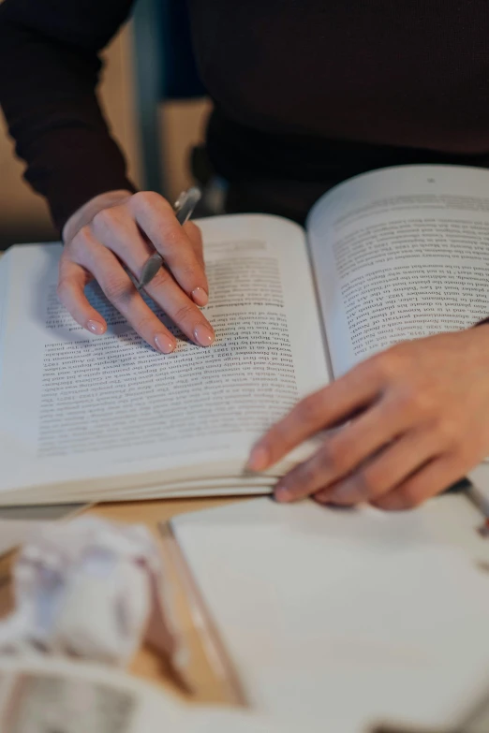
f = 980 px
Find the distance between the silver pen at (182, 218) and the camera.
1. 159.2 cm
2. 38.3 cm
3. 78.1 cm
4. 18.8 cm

3

